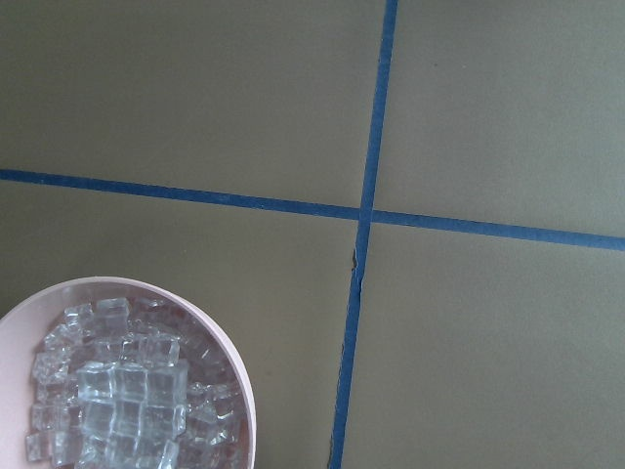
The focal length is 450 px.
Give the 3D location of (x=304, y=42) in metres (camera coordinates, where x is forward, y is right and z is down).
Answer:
(0.392, -0.008, -0.165)

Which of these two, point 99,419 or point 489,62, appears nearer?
point 99,419

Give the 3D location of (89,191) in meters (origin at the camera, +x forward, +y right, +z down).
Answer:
(0.401, -0.199, -0.037)

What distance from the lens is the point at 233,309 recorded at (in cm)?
38.1

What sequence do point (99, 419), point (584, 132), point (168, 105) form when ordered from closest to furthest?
1. point (99, 419)
2. point (584, 132)
3. point (168, 105)

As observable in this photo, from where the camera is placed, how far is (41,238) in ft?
1.319

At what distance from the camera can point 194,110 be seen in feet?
1.303

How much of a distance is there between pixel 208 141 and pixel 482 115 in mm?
233

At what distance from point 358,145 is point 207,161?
13.2 cm

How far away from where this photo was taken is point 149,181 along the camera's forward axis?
39.6cm

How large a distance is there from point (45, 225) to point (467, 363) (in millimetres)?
381

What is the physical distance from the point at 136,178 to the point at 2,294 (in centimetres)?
16.0

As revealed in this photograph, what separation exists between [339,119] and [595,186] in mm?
213

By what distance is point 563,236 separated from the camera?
0.361 meters

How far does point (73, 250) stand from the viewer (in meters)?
0.398

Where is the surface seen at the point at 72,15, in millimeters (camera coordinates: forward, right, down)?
(415, -222, -201)

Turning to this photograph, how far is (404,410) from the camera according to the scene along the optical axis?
0.362m

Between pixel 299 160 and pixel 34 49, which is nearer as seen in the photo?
pixel 299 160

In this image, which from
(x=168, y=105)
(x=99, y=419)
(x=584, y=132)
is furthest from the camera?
(x=168, y=105)

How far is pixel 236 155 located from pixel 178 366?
17.8cm

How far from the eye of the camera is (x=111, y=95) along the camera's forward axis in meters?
0.406

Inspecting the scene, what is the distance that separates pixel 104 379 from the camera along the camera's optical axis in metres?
0.323

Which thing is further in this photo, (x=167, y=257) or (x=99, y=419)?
(x=167, y=257)
